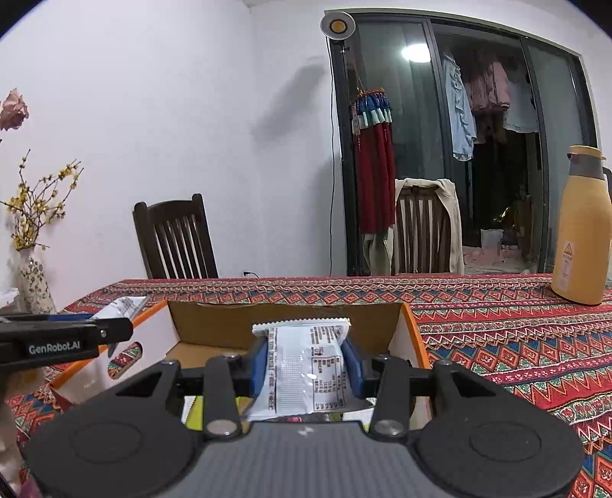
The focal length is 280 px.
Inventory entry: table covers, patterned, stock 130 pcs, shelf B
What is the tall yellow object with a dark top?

It looks like an insulated jug or thermos.

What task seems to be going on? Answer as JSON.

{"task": "gripping a clear and white plastic packet at an open box"}

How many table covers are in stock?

130 pcs

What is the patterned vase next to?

The patterned vase is next to the white wall, at the left end of the table.

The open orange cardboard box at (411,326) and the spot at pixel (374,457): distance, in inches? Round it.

9 in

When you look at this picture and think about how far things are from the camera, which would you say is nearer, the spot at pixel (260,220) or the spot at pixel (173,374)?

the spot at pixel (173,374)

